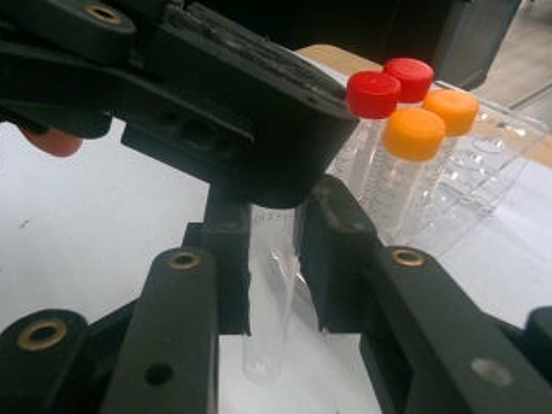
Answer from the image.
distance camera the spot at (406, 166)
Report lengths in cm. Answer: 15 centimetres
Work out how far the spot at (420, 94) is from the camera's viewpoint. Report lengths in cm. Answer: 16 centimetres
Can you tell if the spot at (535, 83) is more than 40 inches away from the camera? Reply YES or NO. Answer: YES
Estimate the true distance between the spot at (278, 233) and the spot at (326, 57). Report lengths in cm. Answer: 49 centimetres
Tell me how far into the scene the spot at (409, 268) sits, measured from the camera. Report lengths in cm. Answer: 7 centimetres
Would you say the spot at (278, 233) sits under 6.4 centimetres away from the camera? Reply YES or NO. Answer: NO
